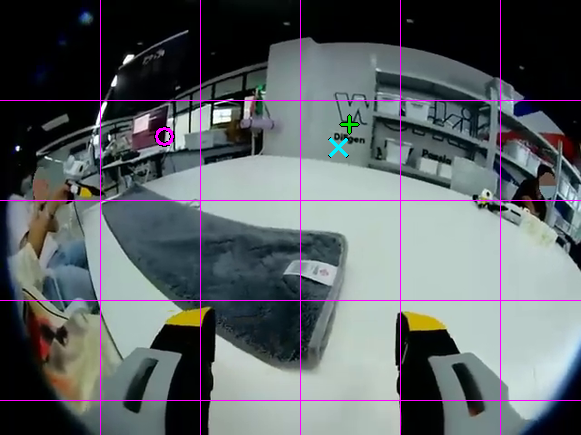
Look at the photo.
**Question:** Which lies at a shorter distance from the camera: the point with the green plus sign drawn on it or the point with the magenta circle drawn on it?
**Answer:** Going with the point with the magenta circle drawn on it.

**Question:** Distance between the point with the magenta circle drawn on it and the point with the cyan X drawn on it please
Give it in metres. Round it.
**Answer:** Looks like 2.4 m.

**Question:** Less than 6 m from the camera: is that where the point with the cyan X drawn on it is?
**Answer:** yes

